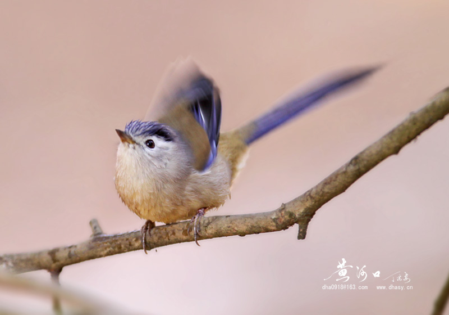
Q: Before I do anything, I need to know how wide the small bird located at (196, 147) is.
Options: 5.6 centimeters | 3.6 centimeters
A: 5.6 centimeters
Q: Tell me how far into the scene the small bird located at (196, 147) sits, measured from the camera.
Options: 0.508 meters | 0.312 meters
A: 0.312 meters
